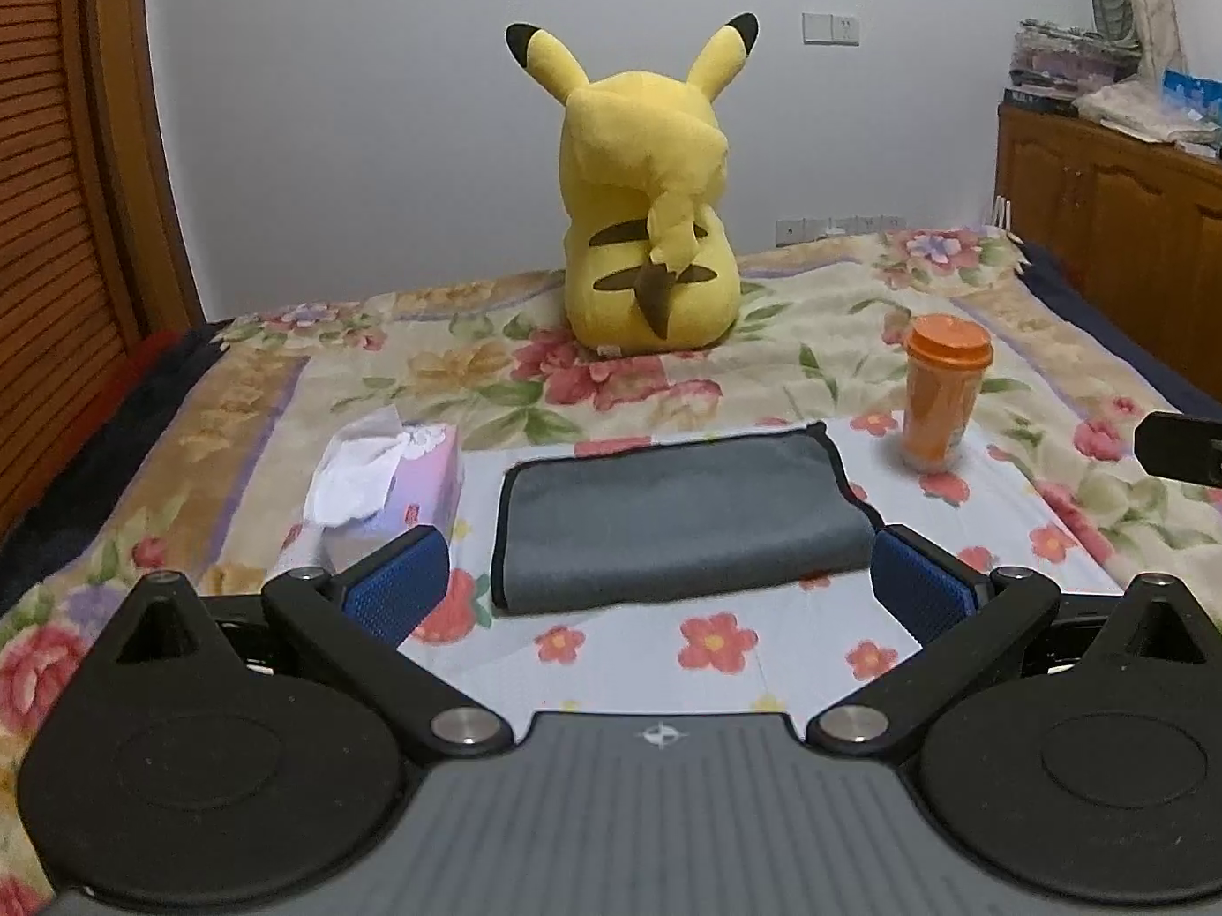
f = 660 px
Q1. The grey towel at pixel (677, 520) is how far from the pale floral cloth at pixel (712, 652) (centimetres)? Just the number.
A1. 12.5

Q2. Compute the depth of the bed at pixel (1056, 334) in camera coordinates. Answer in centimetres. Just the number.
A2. 83.4

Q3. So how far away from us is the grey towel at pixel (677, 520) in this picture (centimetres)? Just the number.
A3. 50.8

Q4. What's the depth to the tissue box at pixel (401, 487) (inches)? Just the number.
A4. 18.9

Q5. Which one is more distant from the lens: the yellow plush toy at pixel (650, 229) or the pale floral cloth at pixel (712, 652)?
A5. yellow plush toy

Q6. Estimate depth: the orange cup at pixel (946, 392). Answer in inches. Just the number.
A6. 20.5

